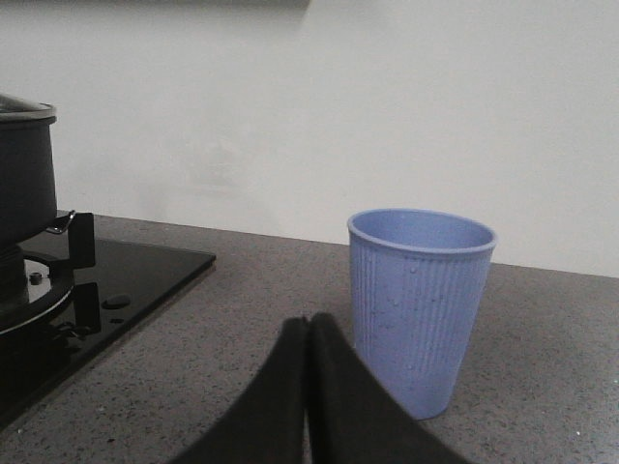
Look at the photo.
**How big is the depth gap between point (178, 280) and point (147, 330), in cm?**
6.9

**How big is the depth gap between point (259, 172) and point (85, 350), in cm?**
25.8

**How big is the depth gap between point (98, 96) and point (201, 326), in cm?**
22.4

